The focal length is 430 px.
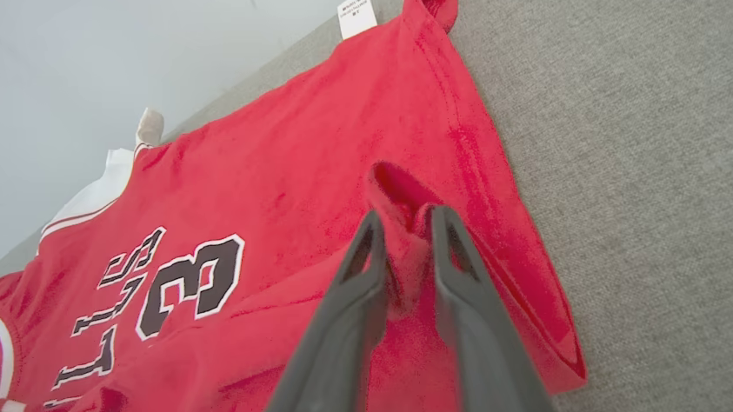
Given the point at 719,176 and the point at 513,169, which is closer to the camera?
the point at 719,176

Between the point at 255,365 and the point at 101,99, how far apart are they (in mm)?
564

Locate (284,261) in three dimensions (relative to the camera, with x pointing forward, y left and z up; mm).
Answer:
(205, 37, -26)

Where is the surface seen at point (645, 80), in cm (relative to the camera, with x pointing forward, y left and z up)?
(15.0, -10.7, 4.9)

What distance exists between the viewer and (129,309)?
26.6 cm

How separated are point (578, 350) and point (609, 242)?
38 millimetres

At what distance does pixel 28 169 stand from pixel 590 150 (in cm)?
78.3

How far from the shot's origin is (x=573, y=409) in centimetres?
11.5

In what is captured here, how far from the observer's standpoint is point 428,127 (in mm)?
193

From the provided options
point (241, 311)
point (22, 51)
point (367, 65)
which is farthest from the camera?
point (22, 51)

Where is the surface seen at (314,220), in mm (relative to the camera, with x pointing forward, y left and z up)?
(208, 24, -7)

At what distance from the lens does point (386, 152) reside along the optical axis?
20.3 cm

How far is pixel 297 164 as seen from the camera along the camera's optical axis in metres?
0.240

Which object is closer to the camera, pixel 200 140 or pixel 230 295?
pixel 230 295

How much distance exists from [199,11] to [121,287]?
36.0 centimetres

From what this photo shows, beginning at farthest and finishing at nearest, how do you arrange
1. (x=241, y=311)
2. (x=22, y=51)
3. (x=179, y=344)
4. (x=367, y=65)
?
(x=22, y=51)
(x=367, y=65)
(x=179, y=344)
(x=241, y=311)

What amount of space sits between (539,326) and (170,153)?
0.300m

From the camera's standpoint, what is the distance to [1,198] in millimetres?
723

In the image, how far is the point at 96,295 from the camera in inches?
11.93

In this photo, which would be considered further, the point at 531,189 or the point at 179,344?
the point at 179,344

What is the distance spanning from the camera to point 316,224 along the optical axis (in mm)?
205

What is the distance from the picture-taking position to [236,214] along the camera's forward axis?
0.820 feet
